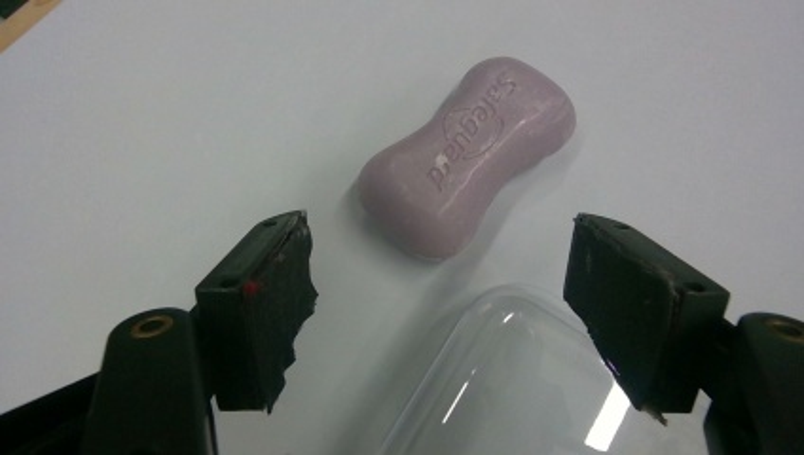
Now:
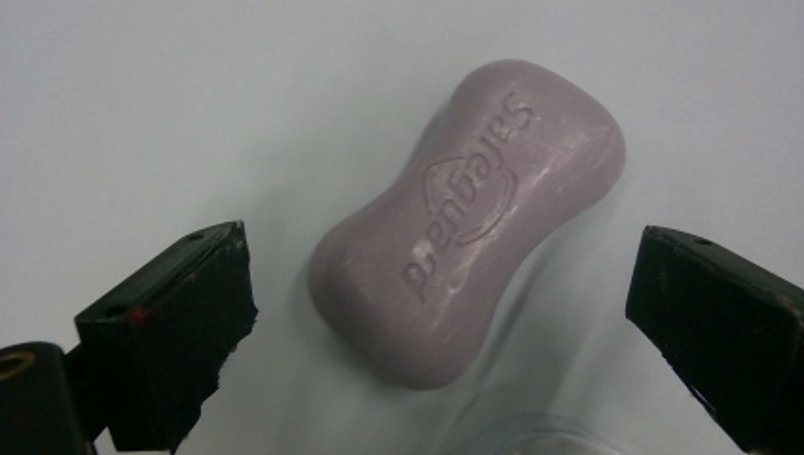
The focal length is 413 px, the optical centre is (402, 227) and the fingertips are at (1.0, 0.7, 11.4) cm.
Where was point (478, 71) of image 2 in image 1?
[484, 61]
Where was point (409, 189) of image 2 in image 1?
[434, 125]
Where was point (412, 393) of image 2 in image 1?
[428, 268]
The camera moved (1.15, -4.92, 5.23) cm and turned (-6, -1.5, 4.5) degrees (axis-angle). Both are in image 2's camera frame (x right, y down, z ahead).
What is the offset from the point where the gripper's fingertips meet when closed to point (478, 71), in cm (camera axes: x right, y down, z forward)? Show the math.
In image 1: (484, 61)
Lens distortion: small
With the camera's turn undone = (484, 61) rotated by (6, 1.5, -4.5) degrees = (484, 0)
Parallax in y = 0 - 71 = -71 px
Pixels from centre = 0 - 227 = -227 px
Depth = (focal length * move down - pixels from centre * move ahead) / parallax = (413 * (-4.92) - (-227) * 5.23) / (-71) = (-2031.96 - (-1187.21)) / (-71) = -844.75 / (-71) = 11.9 cm
Right of the camera = (x - centre x) * depth / focal length = (478 - 402) * 11.9 / 413 = 2.2 cm
Down from the camera = (y - centre y) * depth / focal length = (71 - 227) * 11.9 / 413 = -4.5 cm
Offset = (right, down, depth) - fingertips = (2.2, -4.5, 11.9) - (1.0, 0.7, 11.4) = (1.2, -5.2, 0.5) cm
Between the fingers? no
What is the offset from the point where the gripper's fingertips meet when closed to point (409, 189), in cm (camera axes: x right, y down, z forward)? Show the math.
In image 1: (434, 125)
Lens distortion: small
With the camera's turn undone = (434, 125) rotated by (6, 1.5, -4.5) degrees = (436, 75)
Parallax in y = 75 - 189 = -114 px
Pixels from centre = 75 - 227 = -152 px
Depth = (focal length * move down - pixels from centre * move ahead) / parallax = (413 * (-4.92) - (-152) * 5.23) / (-114) = (-2031.96 - (-794.96)) / (-114) = -1237 / (-114) = 10.9 cm
Right of the camera = (x - centre x) * depth / focal length = (409 - 402) * 10.9 / 413 = 0.2 cm
Down from the camera = (y - centre y) * depth / focal length = (189 - 227) * 10.9 / 413 = -1.0 cm
Offset = (right, down, depth) - fingertips = (0.2, -1.0, 10.9) - (1.0, 0.7, 11.4) = (-0.8, -1.7, -0.5) cm
Between the fingers? no
